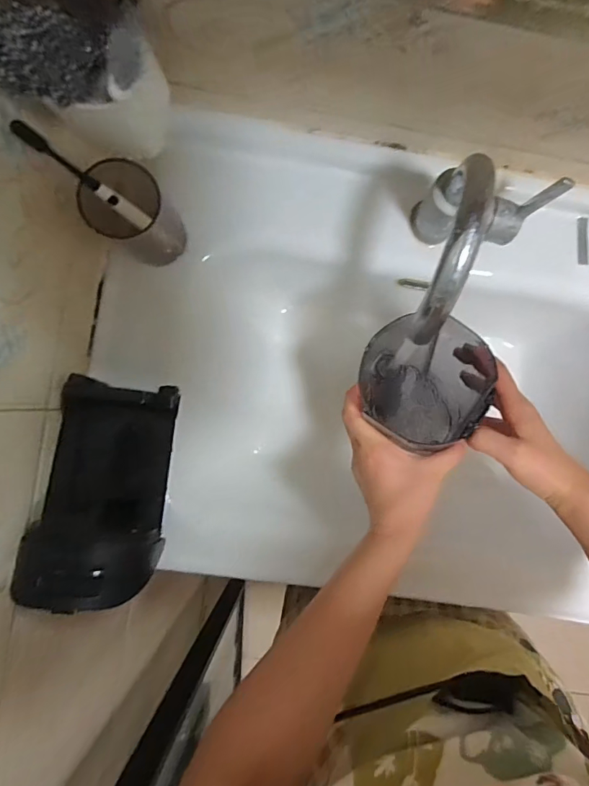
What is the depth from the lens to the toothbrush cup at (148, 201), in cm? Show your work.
Opposite edges: (78, 183), (183, 253)
True size across the view: about 12.3 cm
Size in pixels = sqrt((183 - 78)^2 + (253 - 183)^2) = 126 px
Focal length: about 460 px
Depth = focal length * true size / size in pixels = 460 * 12.3 / 126 = 44.9 cm
